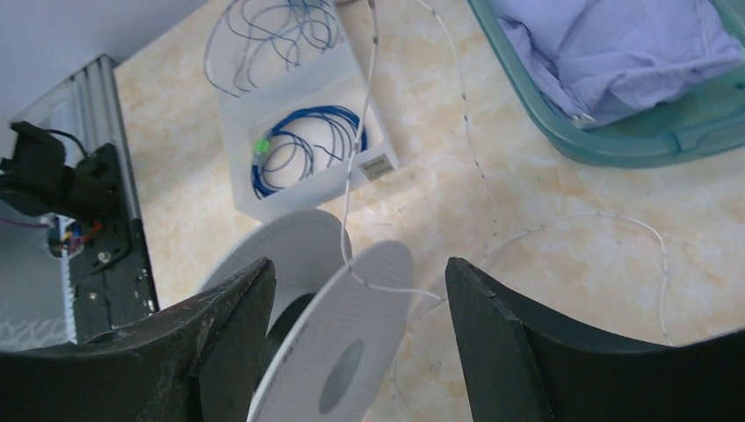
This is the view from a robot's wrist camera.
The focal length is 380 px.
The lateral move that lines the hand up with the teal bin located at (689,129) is 22.2 cm to the right.
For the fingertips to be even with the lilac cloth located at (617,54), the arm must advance 21.8 cm.
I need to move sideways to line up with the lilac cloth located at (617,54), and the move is 20.6 cm to the right.
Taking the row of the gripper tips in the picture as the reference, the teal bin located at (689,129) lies above it.
